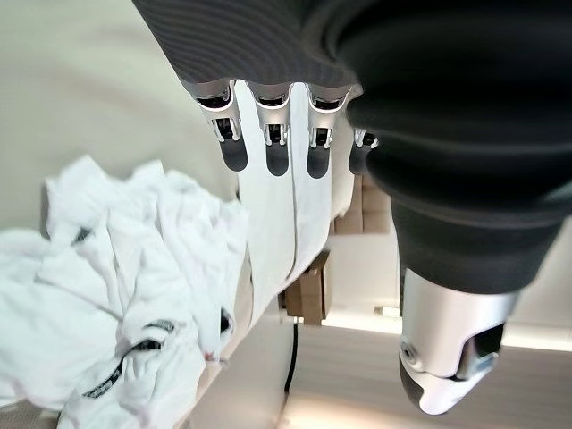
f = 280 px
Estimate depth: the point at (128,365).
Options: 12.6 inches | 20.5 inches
12.6 inches
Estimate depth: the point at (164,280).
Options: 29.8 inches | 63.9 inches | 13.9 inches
13.9 inches
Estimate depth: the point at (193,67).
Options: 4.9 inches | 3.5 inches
3.5 inches
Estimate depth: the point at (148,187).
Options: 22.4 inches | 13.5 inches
13.5 inches
